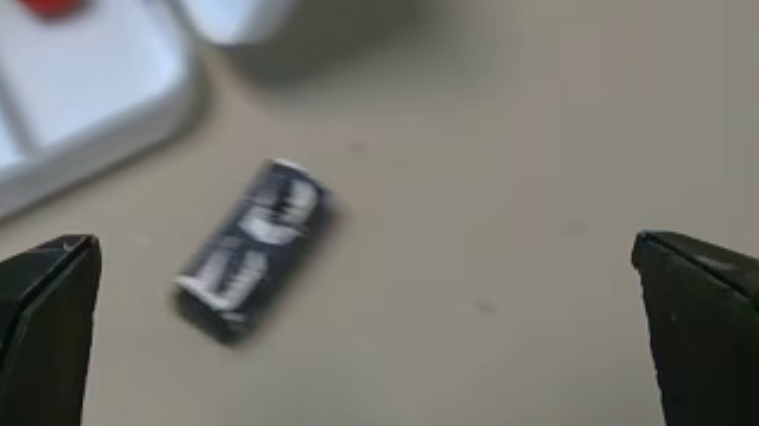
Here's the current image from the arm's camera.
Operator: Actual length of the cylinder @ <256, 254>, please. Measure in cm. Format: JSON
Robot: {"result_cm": 4}
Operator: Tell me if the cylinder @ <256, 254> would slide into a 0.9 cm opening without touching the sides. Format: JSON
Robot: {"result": false}
